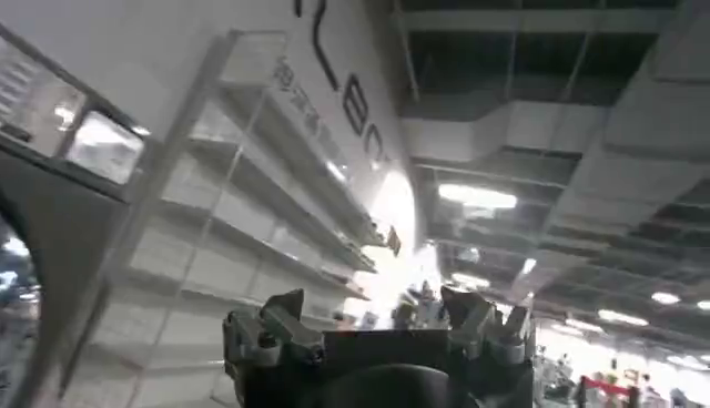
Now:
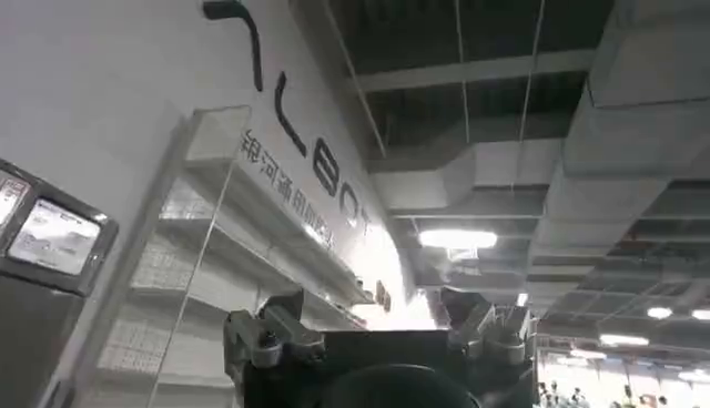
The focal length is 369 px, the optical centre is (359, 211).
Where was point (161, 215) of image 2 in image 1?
[191, 134]
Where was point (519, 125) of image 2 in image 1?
[565, 87]
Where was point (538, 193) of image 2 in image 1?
[568, 162]
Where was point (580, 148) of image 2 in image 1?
[625, 120]
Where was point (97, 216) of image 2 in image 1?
[140, 131]
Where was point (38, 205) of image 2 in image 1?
[90, 115]
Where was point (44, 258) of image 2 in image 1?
[95, 166]
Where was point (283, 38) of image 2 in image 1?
out of view
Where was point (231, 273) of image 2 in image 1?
[252, 199]
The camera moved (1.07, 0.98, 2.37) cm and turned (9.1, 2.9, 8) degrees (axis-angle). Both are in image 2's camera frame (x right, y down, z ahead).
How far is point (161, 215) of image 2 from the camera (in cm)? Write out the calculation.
Match in image 1: (191, 134)
Lens distortion: small
Without the rotation = (191, 134) rotated by (-9.1, -2.9, -8) degrees = (166, 218)
Disparity in x = 166 - 161 = 5 px, too small to triangulate
Depth: about 167.3 cm
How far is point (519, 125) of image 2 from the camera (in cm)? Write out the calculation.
Match in image 1: (565, 87)
Lens distortion: small
Without the rotation = (565, 87) rotated by (-9.1, -2.9, -8) degrees = (519, 128)
Disparity in y = 128 - 125 = 3 px, too small to triangulate
Depth: about 423.3 cm
